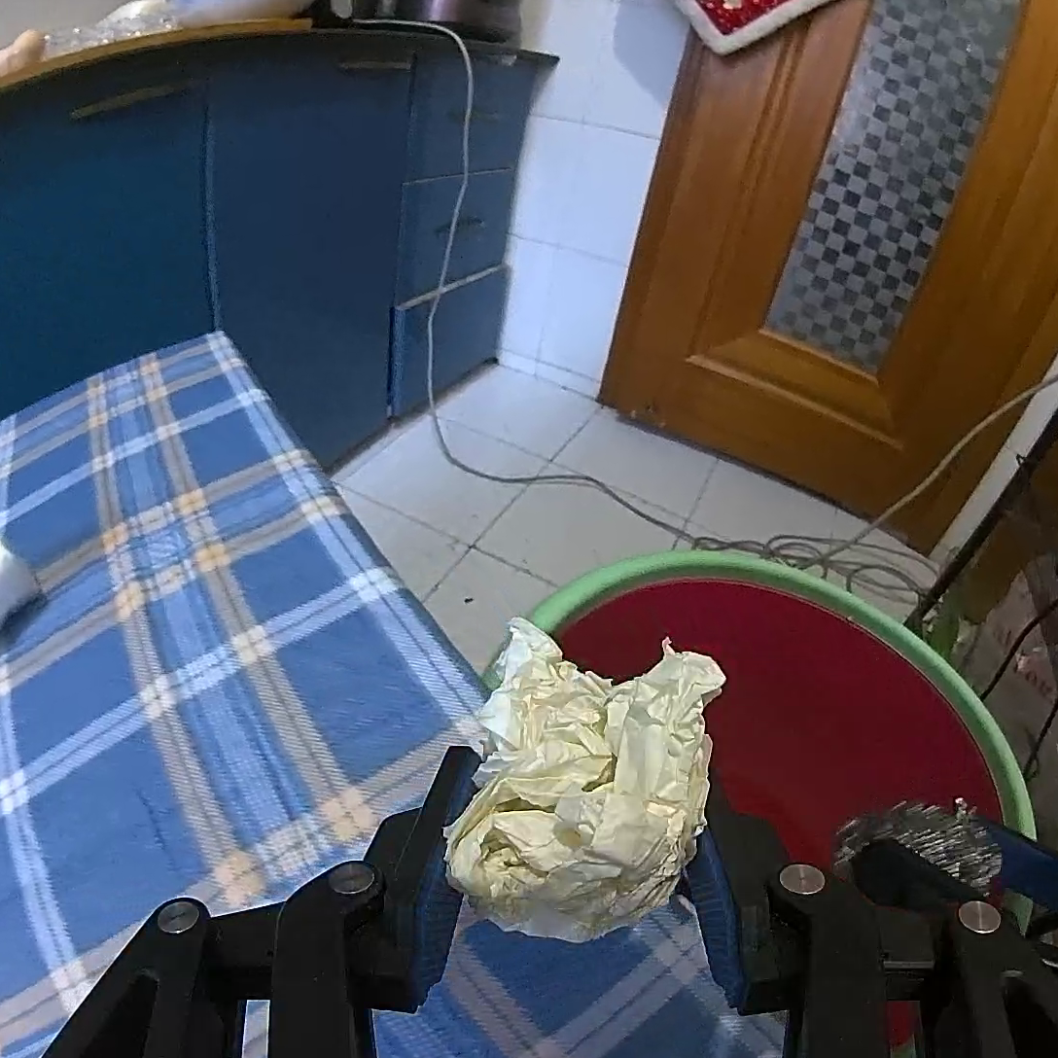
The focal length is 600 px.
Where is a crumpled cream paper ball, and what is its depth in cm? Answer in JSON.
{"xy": [598, 771], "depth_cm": 10.2}
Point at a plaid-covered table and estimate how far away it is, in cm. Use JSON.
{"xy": [160, 625], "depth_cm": 17.2}
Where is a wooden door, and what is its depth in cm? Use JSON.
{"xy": [841, 236], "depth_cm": 87.6}
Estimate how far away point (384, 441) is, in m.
1.132
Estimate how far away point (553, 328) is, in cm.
129.4
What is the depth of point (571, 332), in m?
1.287
